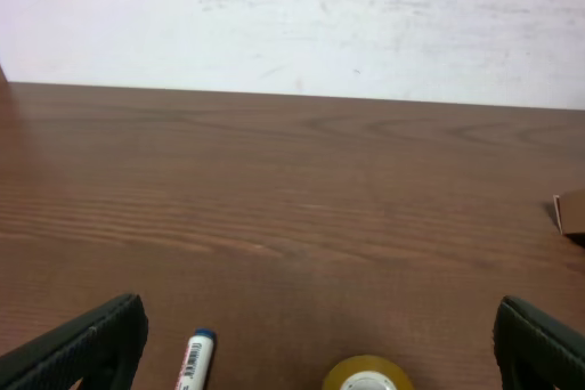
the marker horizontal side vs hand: left
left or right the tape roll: right
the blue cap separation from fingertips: 17 centimetres
